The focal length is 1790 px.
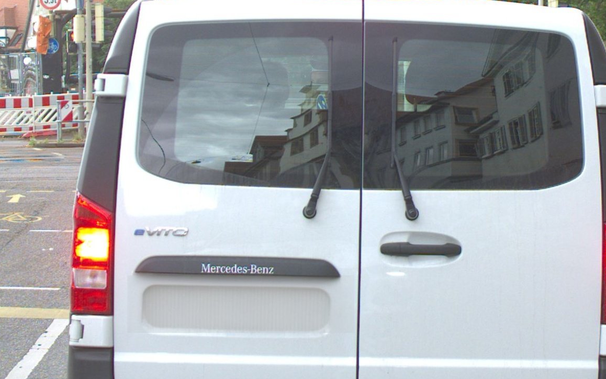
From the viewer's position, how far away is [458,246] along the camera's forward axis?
205 inches

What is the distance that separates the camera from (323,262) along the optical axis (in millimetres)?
5151

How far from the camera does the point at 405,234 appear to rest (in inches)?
203

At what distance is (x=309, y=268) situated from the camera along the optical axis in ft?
16.9

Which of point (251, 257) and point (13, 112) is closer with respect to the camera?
point (251, 257)

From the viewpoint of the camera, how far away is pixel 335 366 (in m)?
5.17

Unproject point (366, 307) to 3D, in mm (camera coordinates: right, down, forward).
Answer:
(181, 335, 5153)

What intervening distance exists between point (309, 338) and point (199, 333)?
32 centimetres

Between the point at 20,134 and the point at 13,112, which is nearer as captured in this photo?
the point at 20,134

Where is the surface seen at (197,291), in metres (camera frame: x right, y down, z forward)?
(-0.30, 0.29, 5.15)

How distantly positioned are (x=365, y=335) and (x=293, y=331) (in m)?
0.21

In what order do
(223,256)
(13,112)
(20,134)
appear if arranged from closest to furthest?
(223,256), (20,134), (13,112)

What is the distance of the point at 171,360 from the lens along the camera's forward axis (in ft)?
17.0

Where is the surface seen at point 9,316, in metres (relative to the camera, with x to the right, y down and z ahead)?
(-2.11, 0.90, 12.91)

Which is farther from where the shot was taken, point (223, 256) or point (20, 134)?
point (20, 134)

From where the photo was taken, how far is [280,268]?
16.9ft

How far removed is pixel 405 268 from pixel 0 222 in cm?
1650

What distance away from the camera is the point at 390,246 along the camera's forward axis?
5.17 meters

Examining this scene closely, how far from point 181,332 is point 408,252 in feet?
2.27

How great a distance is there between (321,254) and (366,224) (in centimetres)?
15

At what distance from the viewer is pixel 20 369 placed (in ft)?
34.4

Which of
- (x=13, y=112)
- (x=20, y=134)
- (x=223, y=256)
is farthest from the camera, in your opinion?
(x=13, y=112)

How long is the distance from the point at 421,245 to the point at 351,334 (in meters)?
0.32
